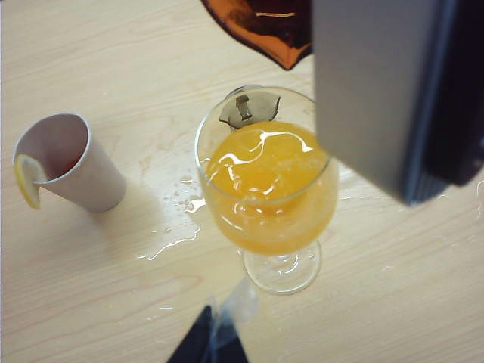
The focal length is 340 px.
If the hand keeps moving straight where it points, how far until the fingertips are level with the cup at (83, 175)? -> About 209mm
What is the projected distance from the fingertips to the lemon slice at (29, 172) along the approach direction? -> About 191mm
Lateral shift needed to align the end effector with the lemon slice at (29, 172)? -> Left by 176mm
The cup at (83, 175) sideways from the fingers: how far? -> Left by 142mm
